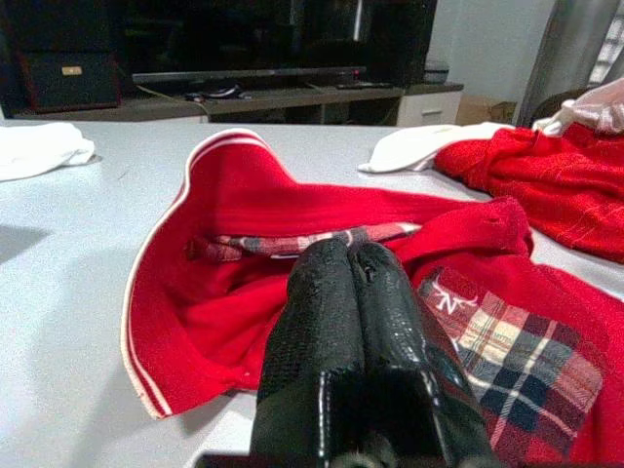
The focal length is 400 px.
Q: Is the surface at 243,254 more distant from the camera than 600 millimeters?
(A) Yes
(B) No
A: B
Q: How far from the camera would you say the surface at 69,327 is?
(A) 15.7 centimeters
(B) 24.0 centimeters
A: B
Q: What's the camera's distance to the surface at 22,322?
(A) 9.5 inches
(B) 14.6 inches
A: A
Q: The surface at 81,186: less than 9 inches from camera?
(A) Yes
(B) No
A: B
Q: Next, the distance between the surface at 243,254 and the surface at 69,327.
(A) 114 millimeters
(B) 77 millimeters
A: A
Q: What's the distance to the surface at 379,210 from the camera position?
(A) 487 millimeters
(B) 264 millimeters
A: B
